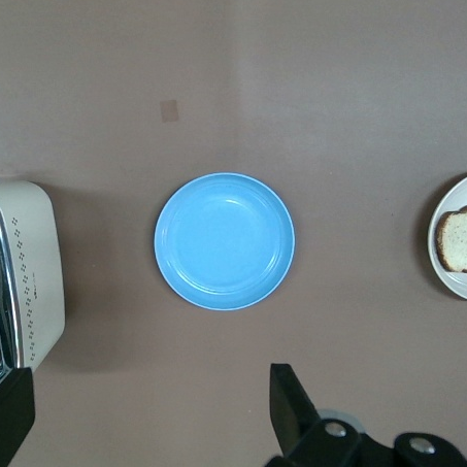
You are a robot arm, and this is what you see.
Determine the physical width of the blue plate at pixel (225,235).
~19.8 cm
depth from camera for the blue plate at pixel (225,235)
~58.2 cm
